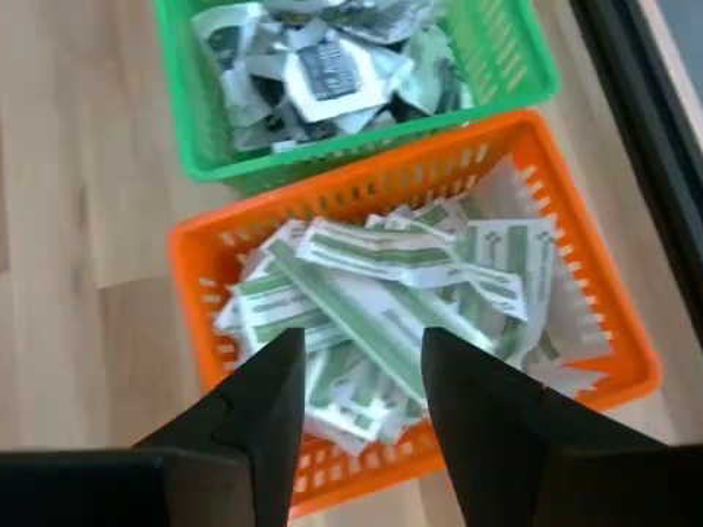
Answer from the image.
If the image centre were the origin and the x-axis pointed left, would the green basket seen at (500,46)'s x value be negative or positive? negative
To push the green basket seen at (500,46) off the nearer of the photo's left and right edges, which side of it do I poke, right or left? left
